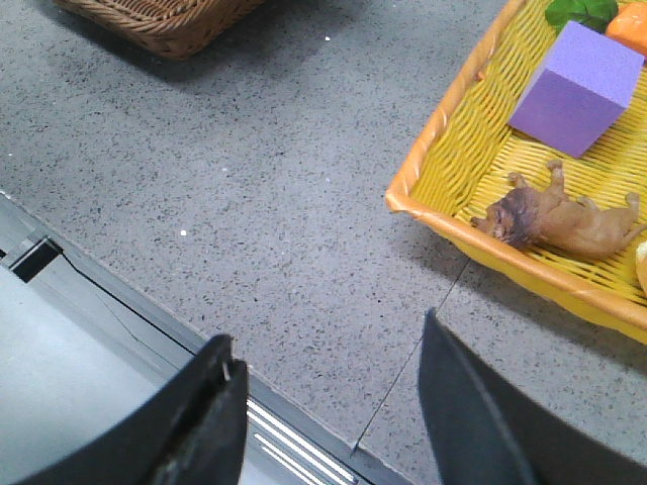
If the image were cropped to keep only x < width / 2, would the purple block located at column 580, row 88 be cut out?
yes
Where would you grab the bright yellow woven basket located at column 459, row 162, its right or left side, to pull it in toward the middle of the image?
left
